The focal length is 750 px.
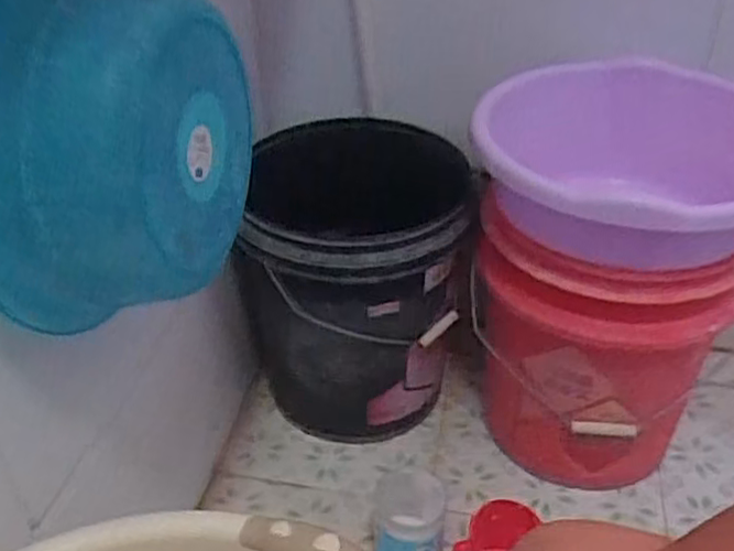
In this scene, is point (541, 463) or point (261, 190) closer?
point (541, 463)

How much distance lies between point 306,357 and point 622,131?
546mm

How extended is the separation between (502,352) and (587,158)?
33.0cm

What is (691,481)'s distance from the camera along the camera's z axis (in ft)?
3.401

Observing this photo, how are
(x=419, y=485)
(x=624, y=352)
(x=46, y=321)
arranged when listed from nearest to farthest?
1. (x=46, y=321)
2. (x=624, y=352)
3. (x=419, y=485)

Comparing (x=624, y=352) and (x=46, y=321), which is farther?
(x=624, y=352)

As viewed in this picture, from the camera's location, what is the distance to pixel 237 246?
0.939 meters

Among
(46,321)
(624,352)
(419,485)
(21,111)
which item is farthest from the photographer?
(419,485)

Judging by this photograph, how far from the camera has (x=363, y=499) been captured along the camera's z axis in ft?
3.391

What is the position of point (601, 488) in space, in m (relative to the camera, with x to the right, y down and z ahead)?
(0.320, 0.291, 1.038)

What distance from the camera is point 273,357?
1.036 m

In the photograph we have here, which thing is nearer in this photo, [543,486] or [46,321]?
[46,321]

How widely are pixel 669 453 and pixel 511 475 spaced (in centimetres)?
22.0

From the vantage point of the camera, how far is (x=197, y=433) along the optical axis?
1.033 m

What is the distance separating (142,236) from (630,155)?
2.680 ft

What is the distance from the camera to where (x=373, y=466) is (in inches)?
42.84

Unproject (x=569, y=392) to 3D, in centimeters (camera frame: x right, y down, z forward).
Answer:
(24.8, 14.4, 92.8)

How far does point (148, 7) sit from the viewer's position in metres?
0.492

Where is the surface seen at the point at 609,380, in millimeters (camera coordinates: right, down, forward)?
(282, 122, 882)

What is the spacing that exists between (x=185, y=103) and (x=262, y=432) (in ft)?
2.347

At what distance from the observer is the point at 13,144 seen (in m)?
0.455

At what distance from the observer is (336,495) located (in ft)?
3.403

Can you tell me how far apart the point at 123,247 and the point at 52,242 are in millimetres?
44
